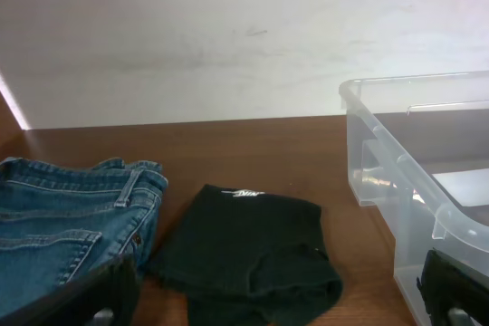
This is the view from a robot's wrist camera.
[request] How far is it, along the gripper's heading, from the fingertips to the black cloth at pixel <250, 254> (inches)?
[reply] 5.5in
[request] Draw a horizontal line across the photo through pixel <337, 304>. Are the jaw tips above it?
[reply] yes
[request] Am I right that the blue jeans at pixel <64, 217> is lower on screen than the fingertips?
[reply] no
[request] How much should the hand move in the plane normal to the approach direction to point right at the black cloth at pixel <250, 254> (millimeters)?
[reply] left: 30mm, down: 125mm
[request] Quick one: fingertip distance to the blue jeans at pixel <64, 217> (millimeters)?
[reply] 334mm
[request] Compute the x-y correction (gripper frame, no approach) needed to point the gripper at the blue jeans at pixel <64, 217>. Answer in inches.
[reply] left: 9.6in, down: 4.9in
